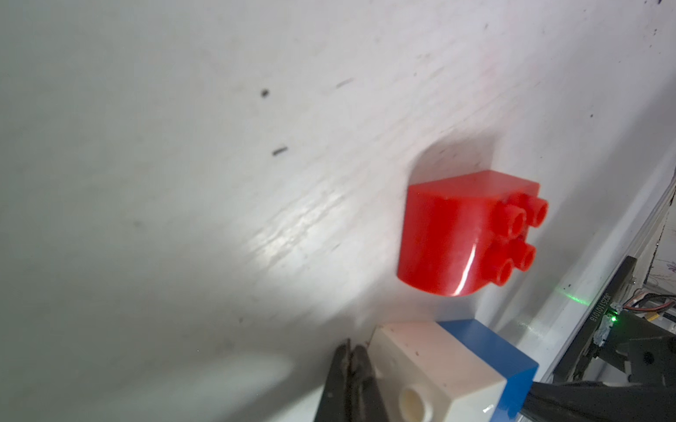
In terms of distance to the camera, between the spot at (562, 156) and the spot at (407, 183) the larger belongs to the spot at (562, 156).
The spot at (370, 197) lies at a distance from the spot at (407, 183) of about 0.015 m.
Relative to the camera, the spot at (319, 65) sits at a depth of 0.060 m.
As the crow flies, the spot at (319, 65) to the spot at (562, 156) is 0.151 m.
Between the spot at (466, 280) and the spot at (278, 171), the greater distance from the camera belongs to the spot at (466, 280).
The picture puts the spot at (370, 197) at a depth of 0.081 m.
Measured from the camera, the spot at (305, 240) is 0.075 m away.
